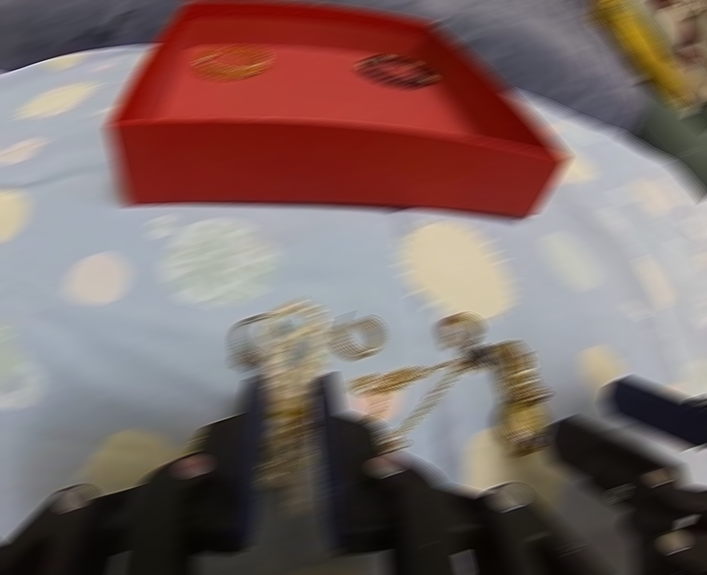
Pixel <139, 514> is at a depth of 5.7 cm.
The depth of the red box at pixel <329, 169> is 18.3 cm.
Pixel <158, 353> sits 13.5 cm from the camera.
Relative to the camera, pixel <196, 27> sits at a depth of 29.0 cm.
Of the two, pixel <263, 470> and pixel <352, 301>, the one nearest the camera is pixel <263, 470>.
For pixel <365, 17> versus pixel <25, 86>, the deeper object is pixel <365, 17>.
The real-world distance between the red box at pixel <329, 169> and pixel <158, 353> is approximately 11.3 cm.
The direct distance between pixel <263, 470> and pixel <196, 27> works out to 36.6 cm.
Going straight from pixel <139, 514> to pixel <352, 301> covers 12.7 cm.
